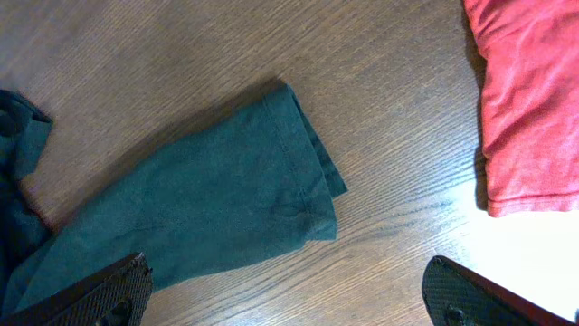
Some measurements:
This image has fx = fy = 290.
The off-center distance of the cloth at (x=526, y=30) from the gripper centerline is 7 inches to the right.
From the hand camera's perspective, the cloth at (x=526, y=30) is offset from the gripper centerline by 3 inches up.
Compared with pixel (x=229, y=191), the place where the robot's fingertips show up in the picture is lower.
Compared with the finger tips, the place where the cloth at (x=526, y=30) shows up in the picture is higher.
